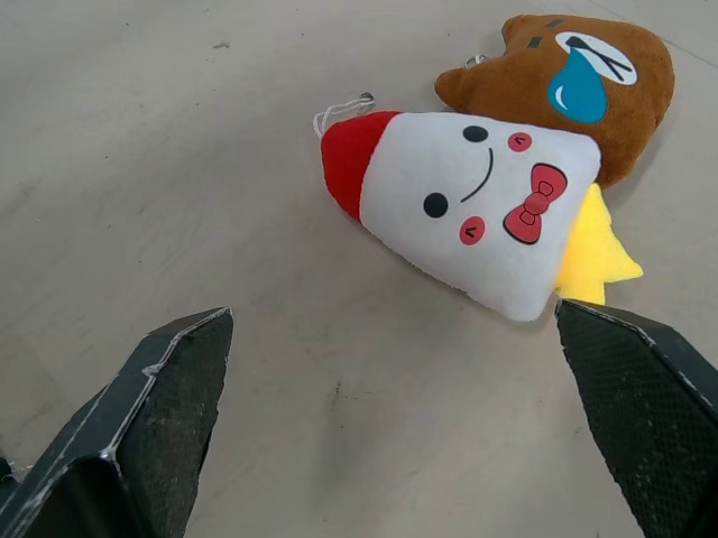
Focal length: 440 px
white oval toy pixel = (x=471, y=207)
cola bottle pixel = cola bottle not found
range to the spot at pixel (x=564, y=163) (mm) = 156
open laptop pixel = open laptop not visible
